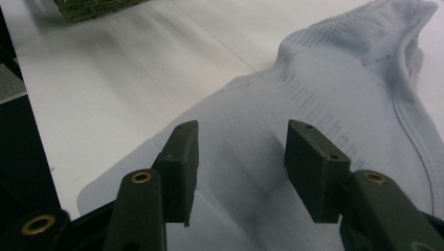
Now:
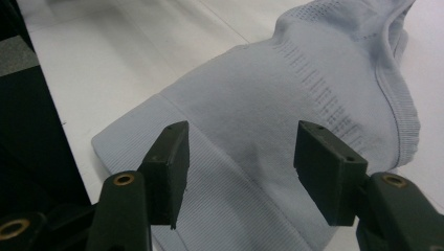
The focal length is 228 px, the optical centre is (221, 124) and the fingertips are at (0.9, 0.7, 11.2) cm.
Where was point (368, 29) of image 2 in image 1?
[380, 51]
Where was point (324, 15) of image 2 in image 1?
[330, 38]
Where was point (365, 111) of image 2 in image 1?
[387, 158]
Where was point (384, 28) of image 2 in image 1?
[400, 52]
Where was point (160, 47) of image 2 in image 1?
[156, 76]
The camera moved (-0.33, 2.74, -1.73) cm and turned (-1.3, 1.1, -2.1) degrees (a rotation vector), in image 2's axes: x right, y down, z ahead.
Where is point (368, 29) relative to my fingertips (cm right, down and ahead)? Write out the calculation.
Match in image 1: (380, 51)
Lens distortion: small
Without the rotation = (380, 51) rotated by (1.3, -1.1, 2.1) degrees = (377, 52)
Shift in y = 52 - 29 = 23 px
Pixels from centre = 52 - 124 = -72 px
Depth = (focal length · move down - pixels from centre · move ahead) / shift = (228 · 2.74 - (-72) · (-1.73)) / 23 = (624.72 - 124.56) / 23 = 500.16 / 23 = 21.7 cm
Right of the camera ≈ 14.1 cm
Down from the camera ≈ -9.2 cm
Offset = (right, down, depth) - fingertips = (14.1, -9.2, 21.7) - (0.9, 0.7, 11.2) = (13.2, -9.9, 10.5) cm
Between the fingers? no
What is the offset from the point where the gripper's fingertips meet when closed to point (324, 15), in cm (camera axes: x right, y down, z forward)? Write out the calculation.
Match in image 1: (330, 38)
Lens distortion: small
Without the rotation = (330, 38) rotated by (1.3, -1.1, 2.1) degrees = (329, 37)
Shift in y = 37 - 15 = 22 px
Pixels from centre = 37 - 124 = -87 px
Depth = (focal length · move down - pixels from centre · move ahead) / shift = (228 · 2.74 - (-87) · (-1.73)) / 22 = (624.72 - 150.51) / 22 = 474.21 / 22 = 21.6 cm
Right of the camera ≈ 9.7 cm
Down from the camera ≈ -10.5 cm
Offset = (right, down, depth) - fingertips = (9.7, -10.5, 21.6) - (0.9, 0.7, 11.2) = (8.8, -11.2, 10.4) cm
Between the fingers? no
